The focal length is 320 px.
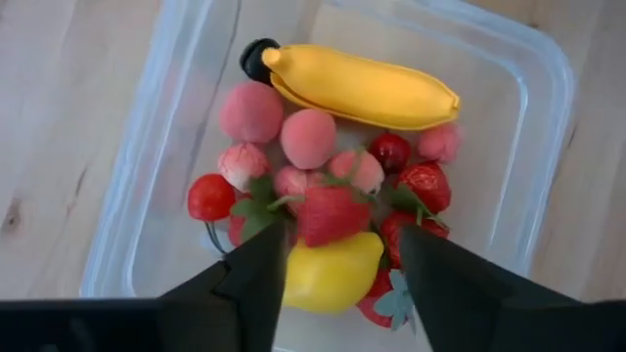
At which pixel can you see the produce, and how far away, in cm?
(333,197), 14.2 cm

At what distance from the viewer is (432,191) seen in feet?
0.542

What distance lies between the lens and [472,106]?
199 millimetres

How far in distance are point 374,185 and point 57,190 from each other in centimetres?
17.4

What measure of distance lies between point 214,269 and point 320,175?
0.310ft

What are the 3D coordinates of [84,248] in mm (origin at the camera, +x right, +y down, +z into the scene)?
(-130, 39, 177)

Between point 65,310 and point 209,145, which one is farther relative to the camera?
point 209,145

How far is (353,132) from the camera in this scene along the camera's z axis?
0.185 m

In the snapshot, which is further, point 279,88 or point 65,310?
point 279,88

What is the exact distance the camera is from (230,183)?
15.8 cm

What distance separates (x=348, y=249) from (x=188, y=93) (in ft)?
0.414

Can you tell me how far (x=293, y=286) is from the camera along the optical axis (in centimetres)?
14.0

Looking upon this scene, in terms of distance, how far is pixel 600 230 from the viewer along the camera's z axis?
0.209 metres

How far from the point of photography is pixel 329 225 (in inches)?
5.51

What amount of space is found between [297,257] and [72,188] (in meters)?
0.136

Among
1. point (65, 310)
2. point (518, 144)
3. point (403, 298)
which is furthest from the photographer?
point (518, 144)

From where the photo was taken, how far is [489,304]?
6.0cm

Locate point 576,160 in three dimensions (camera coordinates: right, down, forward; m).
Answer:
(0.172, -0.012, 0.206)
